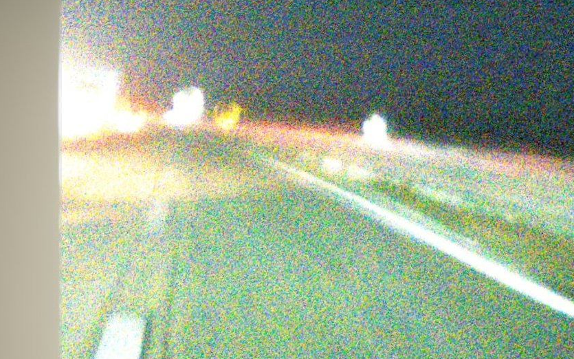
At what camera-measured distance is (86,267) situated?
10.8 meters

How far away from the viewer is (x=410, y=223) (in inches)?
641

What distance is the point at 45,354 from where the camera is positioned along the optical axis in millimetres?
6988

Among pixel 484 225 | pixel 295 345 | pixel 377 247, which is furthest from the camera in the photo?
pixel 484 225

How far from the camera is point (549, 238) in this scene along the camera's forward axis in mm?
12695

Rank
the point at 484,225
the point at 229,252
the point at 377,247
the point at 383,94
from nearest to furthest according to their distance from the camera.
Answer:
the point at 229,252, the point at 377,247, the point at 484,225, the point at 383,94

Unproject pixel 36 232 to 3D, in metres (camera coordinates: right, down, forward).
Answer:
(-3.00, 0.61, 13.20)

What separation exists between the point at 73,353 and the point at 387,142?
18.3m

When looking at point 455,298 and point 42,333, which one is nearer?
point 42,333

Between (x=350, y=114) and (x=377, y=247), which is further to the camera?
(x=350, y=114)

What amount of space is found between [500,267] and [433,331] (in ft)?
13.0

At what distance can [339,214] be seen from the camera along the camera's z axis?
16.8 metres

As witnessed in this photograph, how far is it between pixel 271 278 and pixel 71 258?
2.46 metres

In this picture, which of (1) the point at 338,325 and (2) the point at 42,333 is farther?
(1) the point at 338,325

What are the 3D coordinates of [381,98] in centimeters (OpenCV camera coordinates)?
(211, -172, 2482)

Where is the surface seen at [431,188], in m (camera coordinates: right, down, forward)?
(2.57, 0.15, 20.13)

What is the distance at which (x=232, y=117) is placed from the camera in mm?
75073

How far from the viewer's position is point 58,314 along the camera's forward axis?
837 cm

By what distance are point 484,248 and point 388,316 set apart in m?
4.32

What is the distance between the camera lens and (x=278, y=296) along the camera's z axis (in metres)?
9.38

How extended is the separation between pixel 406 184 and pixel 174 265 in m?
11.2

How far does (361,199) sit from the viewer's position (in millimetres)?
20860

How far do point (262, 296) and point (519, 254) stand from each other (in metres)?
4.38
